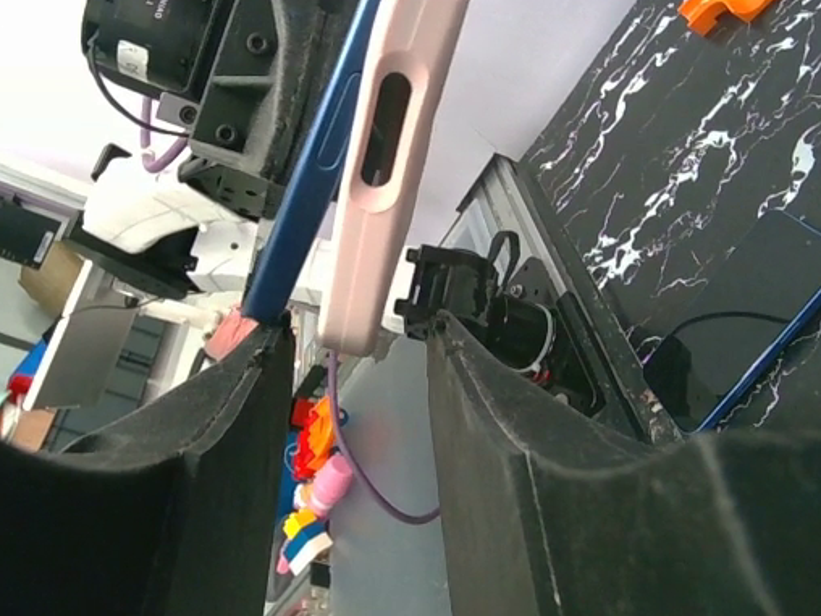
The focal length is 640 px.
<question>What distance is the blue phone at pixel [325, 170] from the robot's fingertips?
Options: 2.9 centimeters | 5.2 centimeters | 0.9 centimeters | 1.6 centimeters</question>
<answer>5.2 centimeters</answer>
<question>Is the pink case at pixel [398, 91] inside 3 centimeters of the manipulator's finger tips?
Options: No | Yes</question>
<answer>No</answer>
